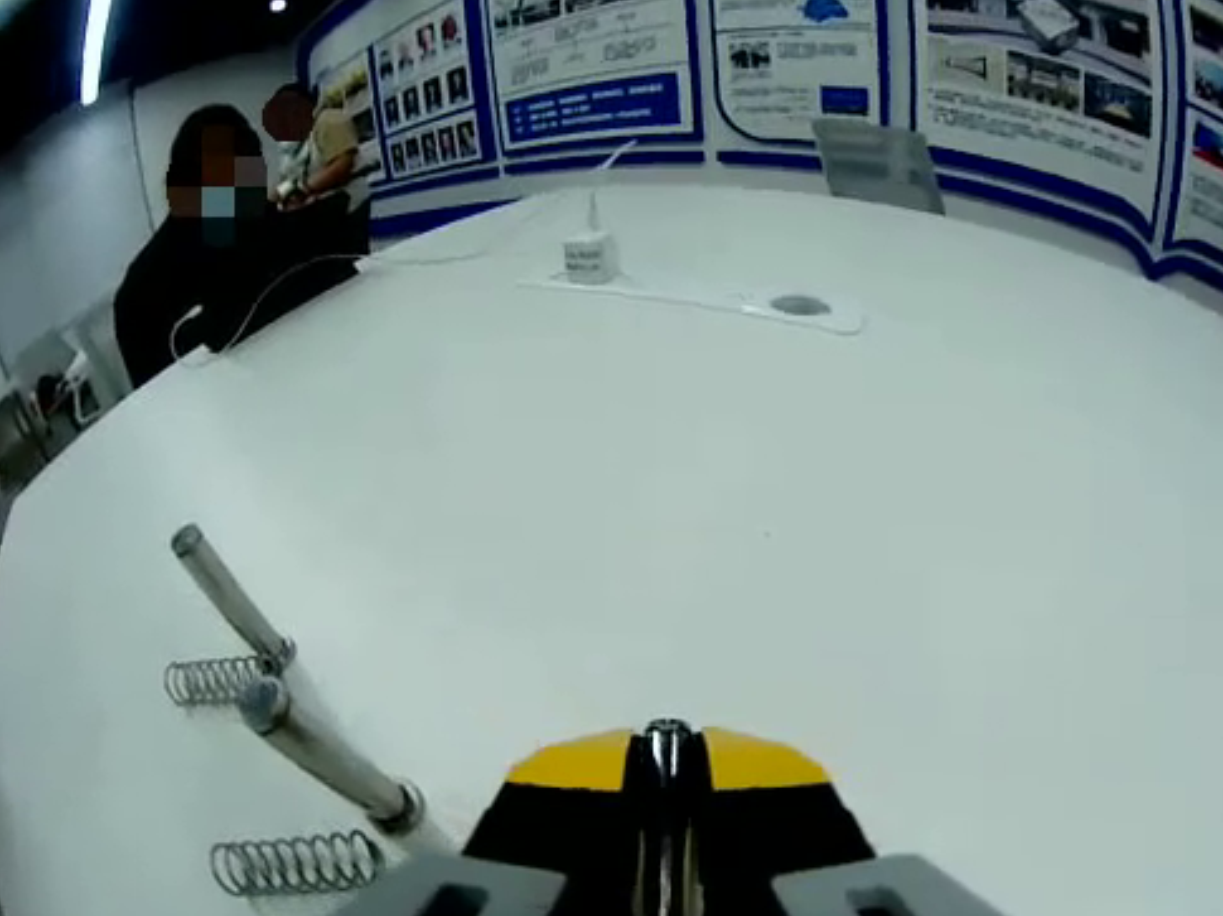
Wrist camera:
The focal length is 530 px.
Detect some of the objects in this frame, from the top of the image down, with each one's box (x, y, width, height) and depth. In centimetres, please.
- information poster board: [318, 50, 65, 132]; 246.5 cm
- white power adapter: [562, 141, 73, 144]; 38.2 cm
- white power strip: [519, 273, 346, 63]; 34.2 cm

